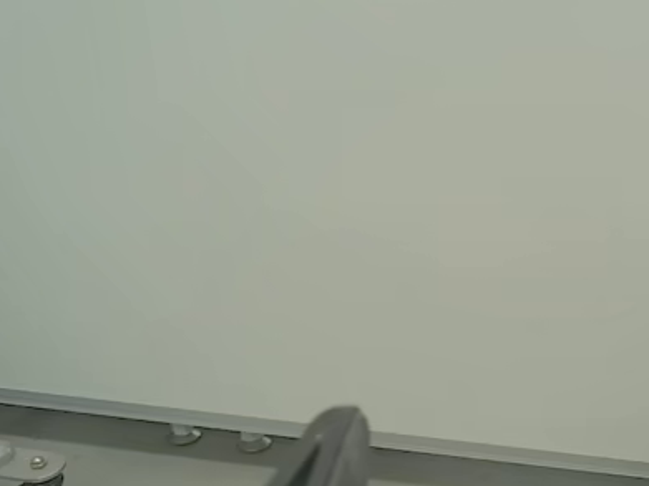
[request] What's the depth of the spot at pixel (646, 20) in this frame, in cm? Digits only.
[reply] 65.7
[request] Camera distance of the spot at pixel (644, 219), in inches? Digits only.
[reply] 27.8
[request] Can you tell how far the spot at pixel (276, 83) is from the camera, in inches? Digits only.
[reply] 30.7
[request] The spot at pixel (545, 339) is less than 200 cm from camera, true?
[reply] yes
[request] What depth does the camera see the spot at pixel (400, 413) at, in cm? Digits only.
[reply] 85.5
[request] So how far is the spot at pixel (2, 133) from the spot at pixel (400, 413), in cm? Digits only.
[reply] 47.8
